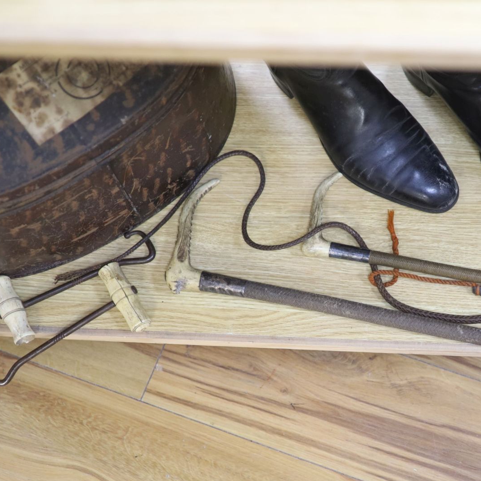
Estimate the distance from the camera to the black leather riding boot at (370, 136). 0.973 meters
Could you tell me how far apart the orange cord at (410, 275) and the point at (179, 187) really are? 0.280 meters
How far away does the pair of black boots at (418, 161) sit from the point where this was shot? 0.979 meters
